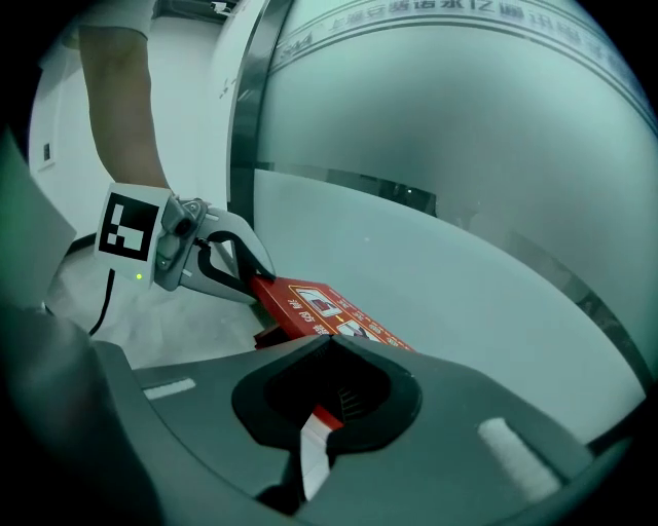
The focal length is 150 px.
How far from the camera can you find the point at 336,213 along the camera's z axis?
0.427 metres

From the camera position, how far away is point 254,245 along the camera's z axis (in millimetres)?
161

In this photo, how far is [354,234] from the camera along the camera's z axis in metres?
0.411

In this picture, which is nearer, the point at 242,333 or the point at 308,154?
the point at 308,154

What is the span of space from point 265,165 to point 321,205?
0.386m

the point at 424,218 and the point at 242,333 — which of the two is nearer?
the point at 424,218

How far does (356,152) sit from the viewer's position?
0.339 metres

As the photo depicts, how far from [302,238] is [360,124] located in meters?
0.397

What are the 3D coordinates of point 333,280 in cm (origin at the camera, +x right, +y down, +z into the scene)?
(0.7, 7.3, 50.9)

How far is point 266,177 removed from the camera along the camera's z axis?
0.609 metres

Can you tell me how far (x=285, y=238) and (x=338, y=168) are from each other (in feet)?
1.187

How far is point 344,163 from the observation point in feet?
1.207

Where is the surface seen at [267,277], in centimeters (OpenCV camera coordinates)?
(-7.6, 2.3, 17.7)

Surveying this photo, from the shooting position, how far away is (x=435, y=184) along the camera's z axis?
0.835 feet

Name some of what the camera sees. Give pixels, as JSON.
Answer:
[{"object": "lid", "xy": [329, 313]}, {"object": "frosted glass wall", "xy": [463, 204]}]

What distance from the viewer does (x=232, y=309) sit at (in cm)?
85.9

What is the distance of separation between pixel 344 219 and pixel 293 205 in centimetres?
23.2

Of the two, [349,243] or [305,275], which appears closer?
[349,243]
